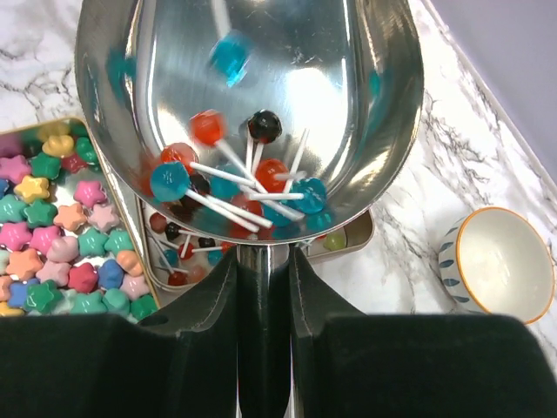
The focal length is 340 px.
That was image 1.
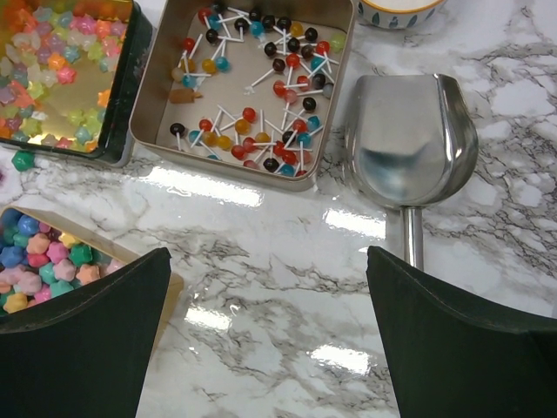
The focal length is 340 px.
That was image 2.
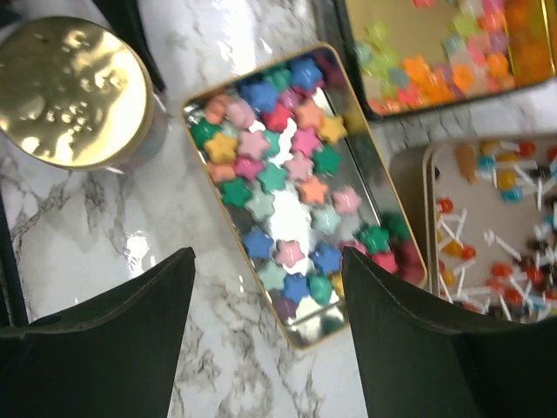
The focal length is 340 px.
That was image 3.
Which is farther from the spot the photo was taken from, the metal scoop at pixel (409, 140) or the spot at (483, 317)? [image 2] the metal scoop at pixel (409, 140)
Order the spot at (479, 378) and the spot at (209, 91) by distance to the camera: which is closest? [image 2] the spot at (479, 378)
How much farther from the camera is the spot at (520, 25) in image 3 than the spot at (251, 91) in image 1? 0.141 m
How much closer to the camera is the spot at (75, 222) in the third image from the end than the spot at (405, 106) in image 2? 0.083 m
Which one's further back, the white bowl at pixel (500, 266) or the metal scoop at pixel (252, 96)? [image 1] the white bowl
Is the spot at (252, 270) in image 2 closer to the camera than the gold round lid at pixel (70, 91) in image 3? no
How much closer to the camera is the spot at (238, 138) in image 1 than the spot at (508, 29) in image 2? 0.206 m
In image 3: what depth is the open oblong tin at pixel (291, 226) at 0.282 m
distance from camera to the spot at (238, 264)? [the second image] 0.355 m
